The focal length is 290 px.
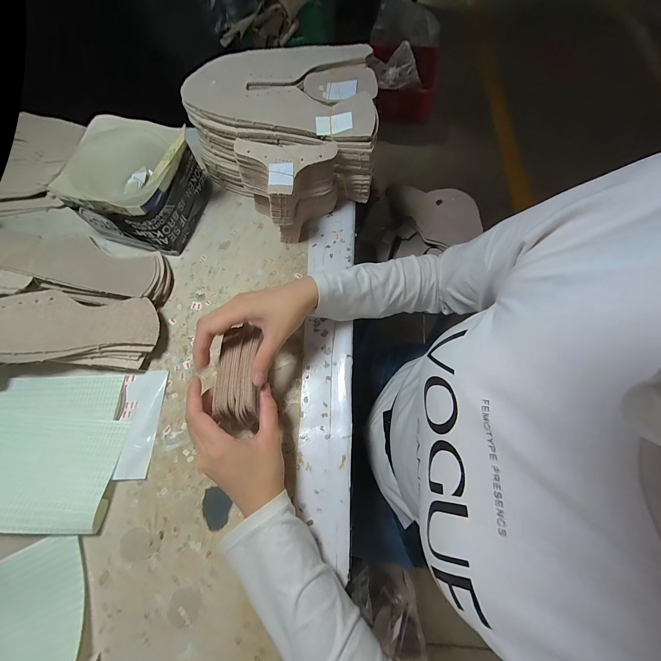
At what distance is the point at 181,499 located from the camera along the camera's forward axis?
0.318 m

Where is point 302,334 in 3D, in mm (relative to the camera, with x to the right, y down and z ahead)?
(-37, 5, 381)

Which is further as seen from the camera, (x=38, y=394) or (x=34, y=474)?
(x=38, y=394)

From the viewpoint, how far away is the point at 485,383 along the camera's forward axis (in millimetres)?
202

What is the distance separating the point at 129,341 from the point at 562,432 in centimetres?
41.3

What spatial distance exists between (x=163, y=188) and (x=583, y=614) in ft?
1.656

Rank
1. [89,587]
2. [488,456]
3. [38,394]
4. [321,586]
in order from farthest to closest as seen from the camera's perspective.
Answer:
[38,394]
[89,587]
[321,586]
[488,456]

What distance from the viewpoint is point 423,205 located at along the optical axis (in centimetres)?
67.0

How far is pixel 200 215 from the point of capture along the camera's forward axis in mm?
453

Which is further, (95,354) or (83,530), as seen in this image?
(95,354)

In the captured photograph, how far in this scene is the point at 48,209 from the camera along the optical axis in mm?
466

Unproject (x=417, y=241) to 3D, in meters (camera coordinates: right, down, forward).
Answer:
(0.206, -0.209, 0.677)

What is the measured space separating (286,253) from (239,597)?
0.406 meters

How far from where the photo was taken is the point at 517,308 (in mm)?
207

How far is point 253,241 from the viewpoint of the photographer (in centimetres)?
43.6

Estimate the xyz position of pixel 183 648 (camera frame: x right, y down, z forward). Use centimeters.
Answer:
(-14.0, 30.3, 27.3)

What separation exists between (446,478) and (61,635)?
381mm

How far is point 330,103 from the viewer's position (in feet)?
1.224

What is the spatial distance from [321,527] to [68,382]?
1.171 ft

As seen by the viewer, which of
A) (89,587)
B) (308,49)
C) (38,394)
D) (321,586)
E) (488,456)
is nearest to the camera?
(488,456)

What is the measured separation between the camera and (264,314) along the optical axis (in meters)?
0.287

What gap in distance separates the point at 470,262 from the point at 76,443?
48.4 centimetres
